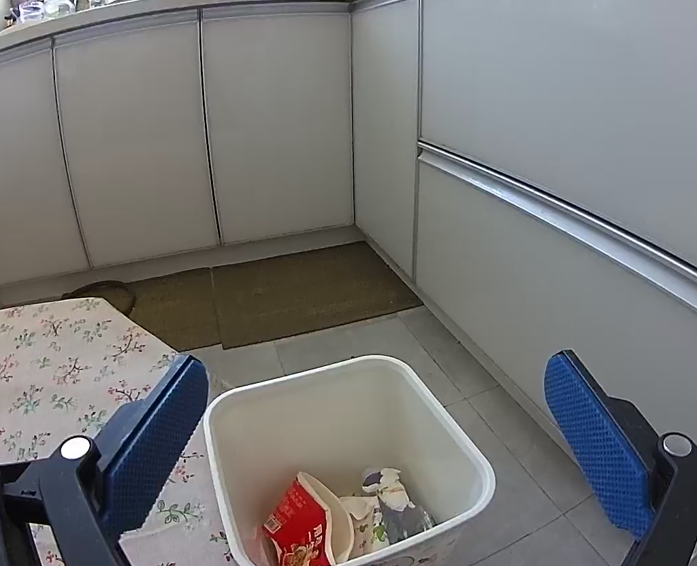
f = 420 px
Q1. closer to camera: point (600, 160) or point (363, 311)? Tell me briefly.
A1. Point (600, 160), I think.

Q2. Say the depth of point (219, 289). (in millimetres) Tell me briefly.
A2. Approximately 1109 millimeters.

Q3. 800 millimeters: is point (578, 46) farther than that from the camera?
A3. No.

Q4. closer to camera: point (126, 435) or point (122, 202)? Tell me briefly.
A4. Closer: point (126, 435)

